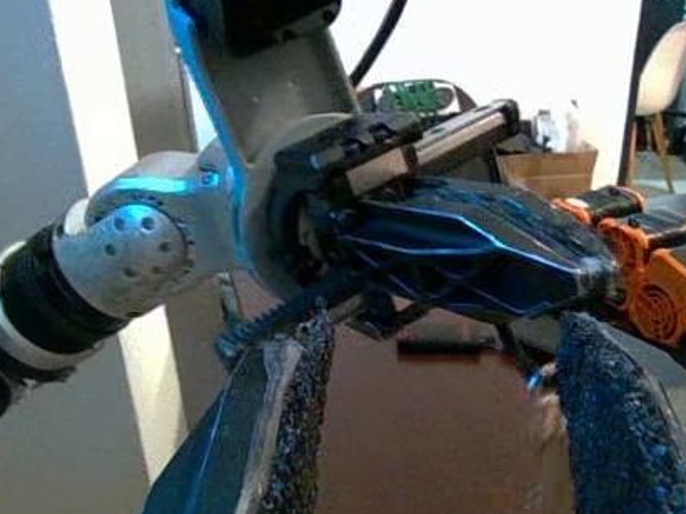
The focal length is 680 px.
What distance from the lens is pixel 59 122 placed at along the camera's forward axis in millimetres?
487

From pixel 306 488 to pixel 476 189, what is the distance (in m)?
0.077

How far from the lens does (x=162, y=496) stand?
0.238 feet

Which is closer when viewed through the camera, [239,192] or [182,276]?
[239,192]

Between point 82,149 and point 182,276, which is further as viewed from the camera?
point 82,149

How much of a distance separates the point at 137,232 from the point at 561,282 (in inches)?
6.98

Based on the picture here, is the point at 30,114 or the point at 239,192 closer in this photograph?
the point at 239,192

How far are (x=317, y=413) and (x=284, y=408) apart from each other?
1.4cm

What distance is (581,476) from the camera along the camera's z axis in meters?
0.095

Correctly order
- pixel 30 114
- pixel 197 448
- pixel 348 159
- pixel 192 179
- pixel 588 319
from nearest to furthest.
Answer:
pixel 197 448
pixel 588 319
pixel 348 159
pixel 192 179
pixel 30 114

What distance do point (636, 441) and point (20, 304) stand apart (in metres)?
0.257

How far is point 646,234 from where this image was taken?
0.540 meters

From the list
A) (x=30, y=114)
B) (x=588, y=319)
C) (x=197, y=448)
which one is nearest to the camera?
(x=197, y=448)

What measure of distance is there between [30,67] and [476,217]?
43.7cm

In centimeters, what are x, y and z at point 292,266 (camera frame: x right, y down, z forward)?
(-1.4, 0.3, 18.8)

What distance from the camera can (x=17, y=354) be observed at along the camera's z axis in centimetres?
28.4

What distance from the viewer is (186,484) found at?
0.073 m

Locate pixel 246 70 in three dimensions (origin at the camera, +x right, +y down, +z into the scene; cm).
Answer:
(-2.6, -5.1, 18.7)

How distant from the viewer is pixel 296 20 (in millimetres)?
185

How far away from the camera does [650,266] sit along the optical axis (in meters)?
0.521

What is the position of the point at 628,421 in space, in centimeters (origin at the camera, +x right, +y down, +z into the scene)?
(3.5, 2.0, 8.0)

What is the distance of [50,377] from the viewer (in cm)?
29.9

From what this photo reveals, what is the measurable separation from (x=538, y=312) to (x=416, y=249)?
0.029 metres
